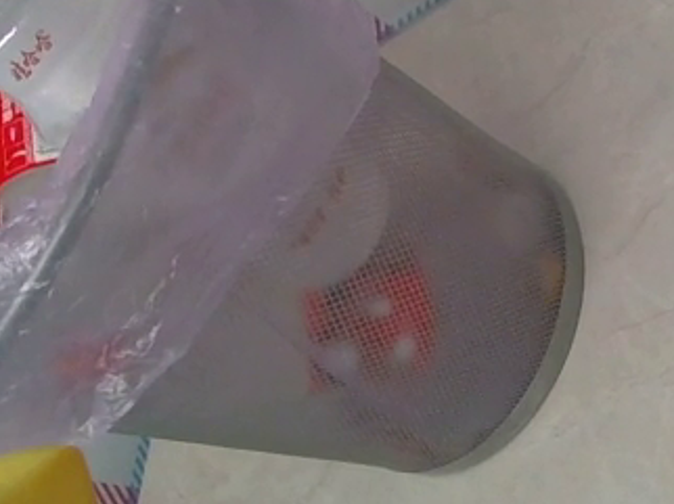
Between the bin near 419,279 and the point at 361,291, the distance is 33 mm.
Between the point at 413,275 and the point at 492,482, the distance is 146 mm.
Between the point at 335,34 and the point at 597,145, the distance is 216 mm.
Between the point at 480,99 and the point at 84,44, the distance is 356 mm.
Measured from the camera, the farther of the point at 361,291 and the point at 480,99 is the point at 480,99.
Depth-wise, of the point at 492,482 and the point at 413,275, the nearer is the point at 413,275.
